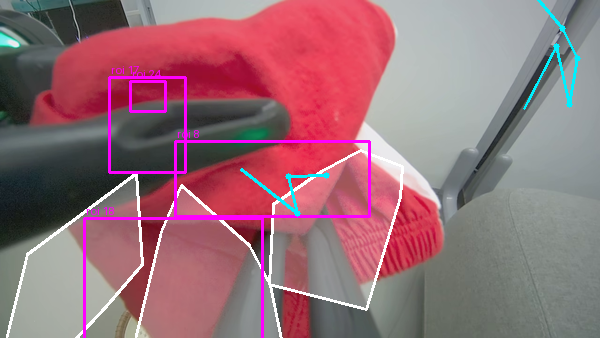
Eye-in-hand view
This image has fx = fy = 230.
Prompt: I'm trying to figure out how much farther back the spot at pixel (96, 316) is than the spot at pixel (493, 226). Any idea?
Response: 16.5 cm.

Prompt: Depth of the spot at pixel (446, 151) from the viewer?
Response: 61.7 cm.

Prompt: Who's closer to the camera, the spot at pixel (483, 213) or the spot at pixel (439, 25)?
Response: The spot at pixel (483, 213).

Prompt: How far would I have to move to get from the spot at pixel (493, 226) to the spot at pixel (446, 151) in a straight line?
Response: 35.2 cm.

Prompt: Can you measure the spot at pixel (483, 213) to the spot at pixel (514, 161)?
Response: 36.4 cm.

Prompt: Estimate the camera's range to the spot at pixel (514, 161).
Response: 57.1 cm.

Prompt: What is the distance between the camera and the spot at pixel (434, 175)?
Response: 67.5 cm.

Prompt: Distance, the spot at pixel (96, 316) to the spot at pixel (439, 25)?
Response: 97.5 cm.

